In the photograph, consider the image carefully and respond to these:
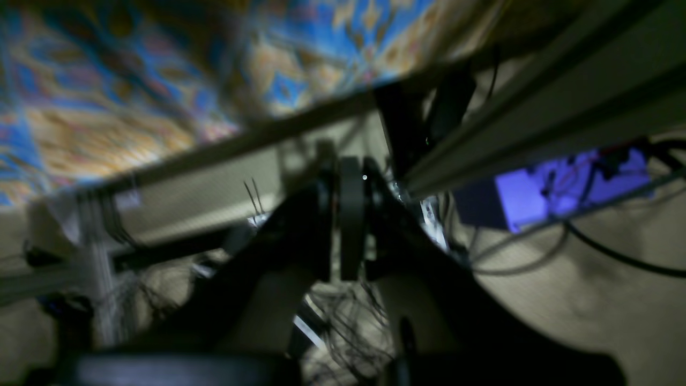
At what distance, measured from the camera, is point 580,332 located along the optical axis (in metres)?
0.599

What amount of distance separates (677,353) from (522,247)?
38.0 cm

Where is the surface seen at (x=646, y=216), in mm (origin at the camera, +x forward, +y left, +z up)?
(581, -605, -42)

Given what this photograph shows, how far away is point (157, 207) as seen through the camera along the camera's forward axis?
0.572 meters

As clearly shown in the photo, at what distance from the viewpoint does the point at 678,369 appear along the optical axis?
57.8 centimetres

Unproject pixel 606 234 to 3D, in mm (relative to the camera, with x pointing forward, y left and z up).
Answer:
(588, -527, -80)

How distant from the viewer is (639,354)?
1.926 ft

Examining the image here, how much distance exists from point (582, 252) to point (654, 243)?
0.450 ft

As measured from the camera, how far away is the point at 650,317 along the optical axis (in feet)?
1.926

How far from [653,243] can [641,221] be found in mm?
50

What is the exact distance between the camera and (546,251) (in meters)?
0.605

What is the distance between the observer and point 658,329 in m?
0.585

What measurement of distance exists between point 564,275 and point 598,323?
0.120m

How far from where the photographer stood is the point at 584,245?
23.65 inches

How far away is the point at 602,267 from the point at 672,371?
0.254 meters

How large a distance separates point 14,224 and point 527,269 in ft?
3.333

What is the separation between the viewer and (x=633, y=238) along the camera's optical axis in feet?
1.914

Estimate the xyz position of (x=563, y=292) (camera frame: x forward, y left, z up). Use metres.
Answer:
(0.604, -0.449, -0.204)
